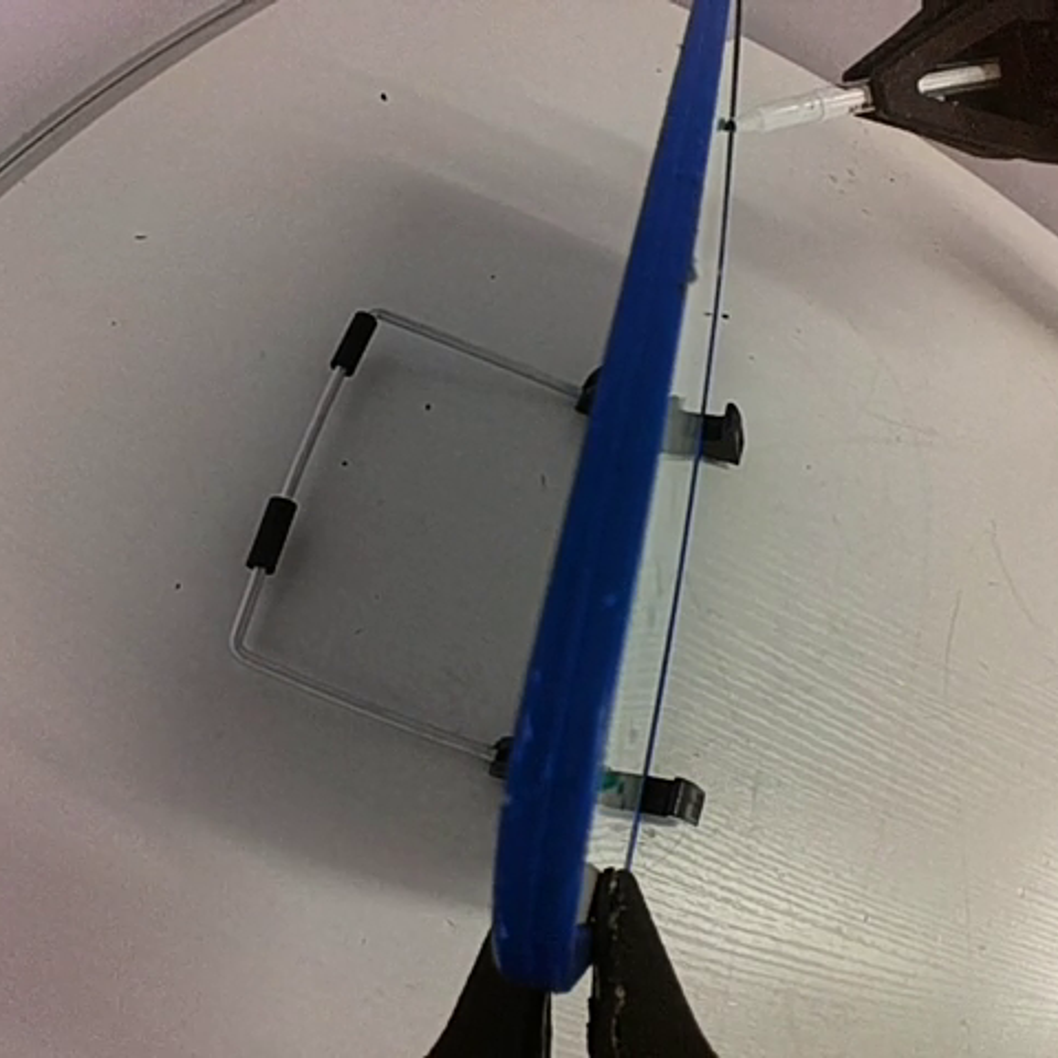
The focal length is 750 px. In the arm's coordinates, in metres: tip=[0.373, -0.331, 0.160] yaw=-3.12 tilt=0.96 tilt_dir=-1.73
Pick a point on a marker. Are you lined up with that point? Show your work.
Marker: at (834, 100)
Where the gripper would land if lowered vertically: (462, 888)
Error right in the image ≈ 0.071 m
Error up in the image ≈ 0.198 m
Image right, in the arm's axes = (cos(yaw), sin(yaw)) = (cos(-3.12), sin(-3.12)) = (-1.000, -0.022)
Image up, in the arm's axes = (-sin(yaw), cos(yaw)) = (0.022, -1.000)
Move = error right × image right + error up × image up = 0.071 × (-1.000, -0.022) + 0.198 × (0.022, -1.000) = (-0.067, -0.200) m
New position = tip + move = (0.373, -0.331) + (-0.067, -0.200) = (0.306, -0.531) m
Length of the move = √((-0.067)² + (-0.200)²) = 0.211 m
Lined up (within 0.02 m)? 0.211 ≥ 0.02, so no
